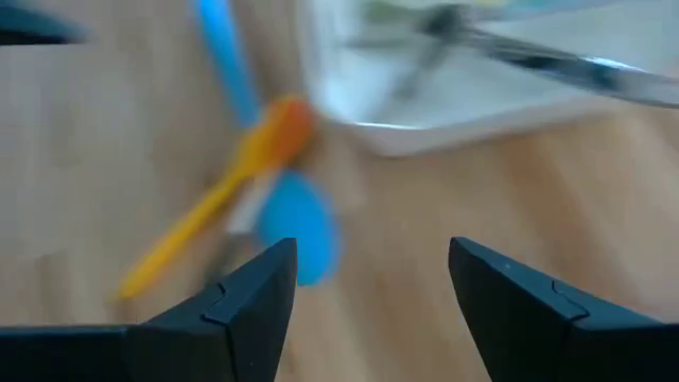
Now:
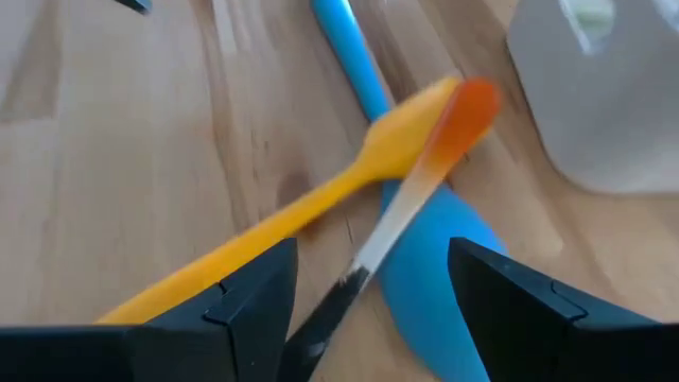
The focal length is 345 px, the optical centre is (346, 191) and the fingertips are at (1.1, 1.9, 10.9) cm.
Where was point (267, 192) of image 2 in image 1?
[191, 187]
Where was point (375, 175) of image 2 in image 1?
[243, 175]
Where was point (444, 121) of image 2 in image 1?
[277, 135]
